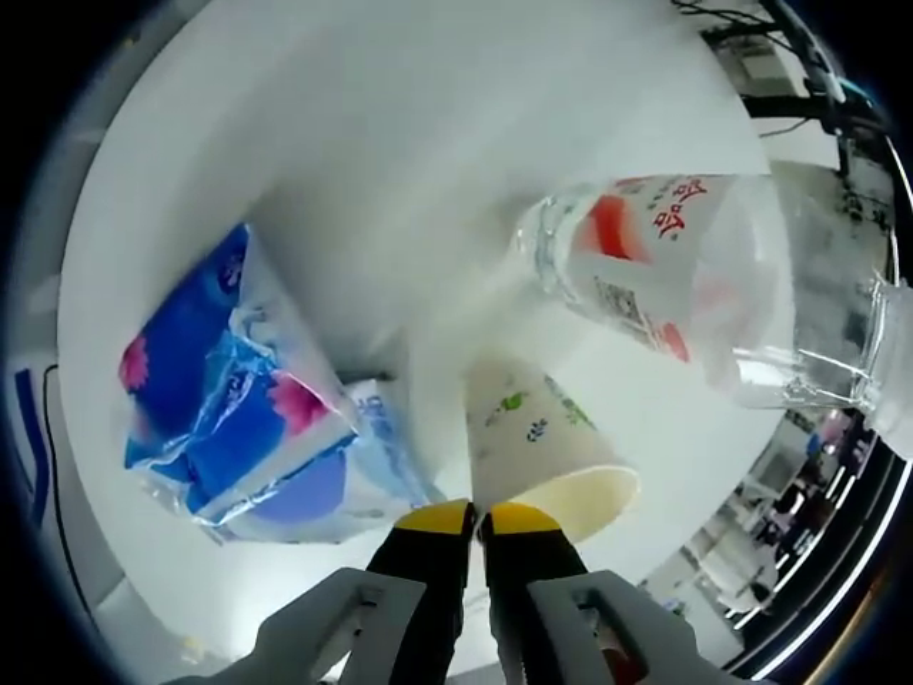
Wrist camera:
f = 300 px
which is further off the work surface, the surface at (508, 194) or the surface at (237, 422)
The surface at (237, 422)
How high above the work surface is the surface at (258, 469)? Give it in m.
Approx. 0.045 m
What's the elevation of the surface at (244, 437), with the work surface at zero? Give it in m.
Approx. 0.043 m
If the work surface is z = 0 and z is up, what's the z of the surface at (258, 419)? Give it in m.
Approx. 0.040 m
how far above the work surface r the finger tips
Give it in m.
Approx. 0.057 m
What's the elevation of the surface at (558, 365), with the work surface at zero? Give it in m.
Approx. 0.000 m
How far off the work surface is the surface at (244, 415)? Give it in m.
Approx. 0.041 m
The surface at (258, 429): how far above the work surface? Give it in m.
Approx. 0.041 m
